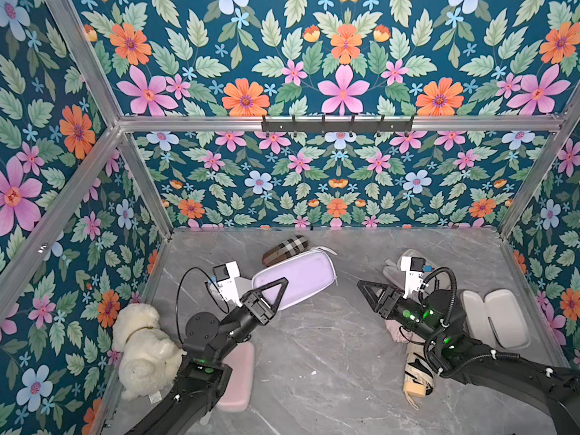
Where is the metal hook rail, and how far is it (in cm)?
(293, 126), 93.6 cm
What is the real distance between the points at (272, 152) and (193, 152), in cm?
22.9
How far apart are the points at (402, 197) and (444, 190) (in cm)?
13.3
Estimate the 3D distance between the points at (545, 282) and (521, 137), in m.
0.433
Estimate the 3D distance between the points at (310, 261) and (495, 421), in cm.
58.6
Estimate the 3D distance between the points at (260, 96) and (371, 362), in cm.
74.6
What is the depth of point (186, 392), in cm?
57.3
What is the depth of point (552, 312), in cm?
103.8
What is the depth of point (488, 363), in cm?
58.7
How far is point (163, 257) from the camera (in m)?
1.227
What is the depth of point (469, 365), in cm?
60.9
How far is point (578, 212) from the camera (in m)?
0.930
